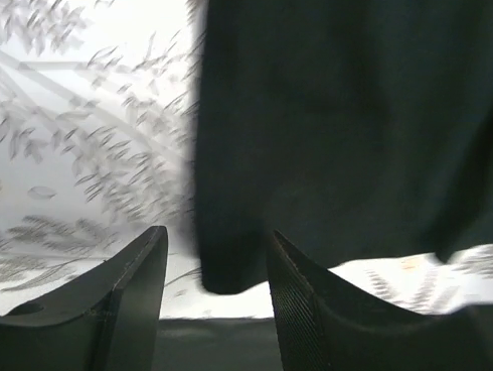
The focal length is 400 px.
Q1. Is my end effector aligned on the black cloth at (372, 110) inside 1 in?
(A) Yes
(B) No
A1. (B)

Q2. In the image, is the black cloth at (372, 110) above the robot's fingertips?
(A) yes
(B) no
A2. (A)

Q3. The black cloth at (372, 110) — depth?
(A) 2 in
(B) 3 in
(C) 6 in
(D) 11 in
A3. (C)

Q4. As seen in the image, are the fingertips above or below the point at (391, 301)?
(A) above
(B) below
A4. (A)

